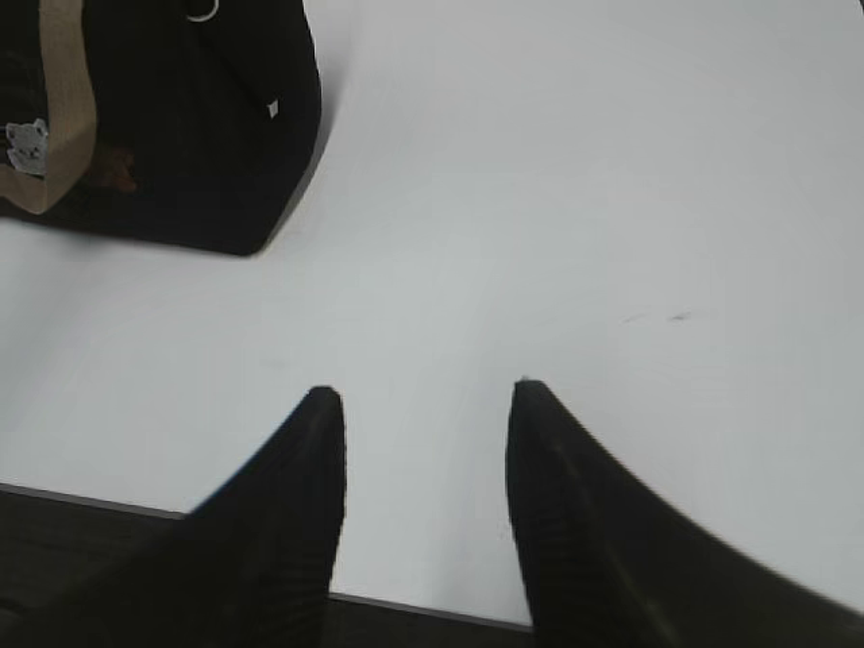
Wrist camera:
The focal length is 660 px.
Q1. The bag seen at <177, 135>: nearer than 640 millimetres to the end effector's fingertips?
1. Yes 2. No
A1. 1

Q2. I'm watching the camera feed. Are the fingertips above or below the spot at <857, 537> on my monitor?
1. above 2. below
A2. 1

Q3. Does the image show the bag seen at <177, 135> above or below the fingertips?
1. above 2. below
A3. 1

